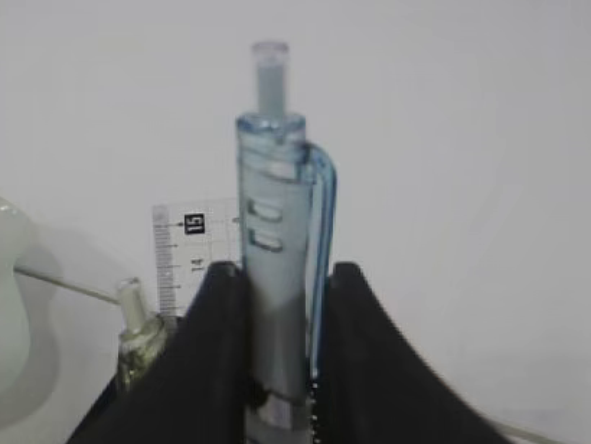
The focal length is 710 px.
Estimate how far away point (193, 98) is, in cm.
51.8
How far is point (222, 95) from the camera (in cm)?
52.3
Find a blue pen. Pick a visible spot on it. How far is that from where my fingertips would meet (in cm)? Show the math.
Where the fingertips would meet: at (277, 282), depth: about 12.1 cm
Blue pen: at (287, 179), depth: about 10.3 cm
Forward = object depth - fingertip depth = 10.3 - 12.1 = -1.8 cm
Right of the fingertips: about 0.2 cm
Down from the fingertips: about -1.9 cm
Straight-line distance = sqrt(forward^2 + right^2 + down^2) = sqrt((-1.8)^2 + 0.2^2 + (-1.9)^2) = 2.6 cm
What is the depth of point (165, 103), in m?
0.510
